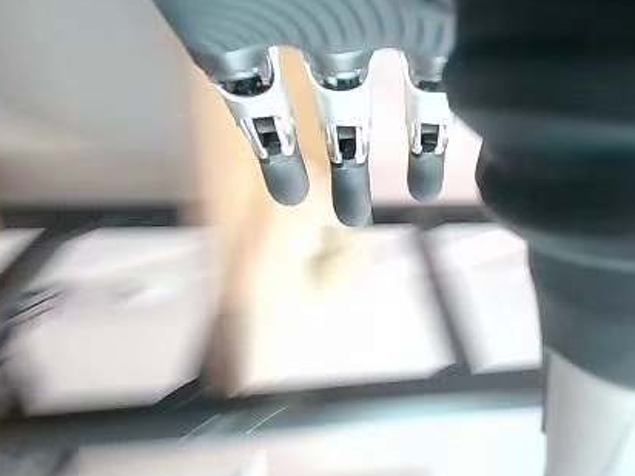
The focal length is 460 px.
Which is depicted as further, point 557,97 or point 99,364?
point 99,364

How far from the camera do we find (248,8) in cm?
7.5

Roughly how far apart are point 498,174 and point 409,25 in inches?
1.04

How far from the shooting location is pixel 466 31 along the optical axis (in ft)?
0.20

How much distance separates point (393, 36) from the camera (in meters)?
0.08

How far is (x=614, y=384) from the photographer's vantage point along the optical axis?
6.0 centimetres

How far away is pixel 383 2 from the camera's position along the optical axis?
0.219 ft

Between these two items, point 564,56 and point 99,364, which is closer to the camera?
point 564,56

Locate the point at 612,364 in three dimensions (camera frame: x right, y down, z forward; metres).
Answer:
(0.042, 0.018, 0.060)

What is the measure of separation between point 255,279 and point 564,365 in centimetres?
19.9

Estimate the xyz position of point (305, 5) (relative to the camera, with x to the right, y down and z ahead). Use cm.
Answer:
(-0.1, -3.3, 7.1)

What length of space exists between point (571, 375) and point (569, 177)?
0.104ft

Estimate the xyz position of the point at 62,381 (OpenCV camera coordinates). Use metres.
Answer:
(-0.162, 0.094, 0.321)

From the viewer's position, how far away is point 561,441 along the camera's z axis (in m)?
0.07

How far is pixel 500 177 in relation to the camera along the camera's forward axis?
0.07 meters

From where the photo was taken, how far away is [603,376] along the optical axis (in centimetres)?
6.2

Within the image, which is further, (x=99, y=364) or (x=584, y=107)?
(x=99, y=364)

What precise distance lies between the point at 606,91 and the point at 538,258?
34mm

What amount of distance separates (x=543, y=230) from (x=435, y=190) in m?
0.11

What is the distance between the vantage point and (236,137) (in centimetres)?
22.5
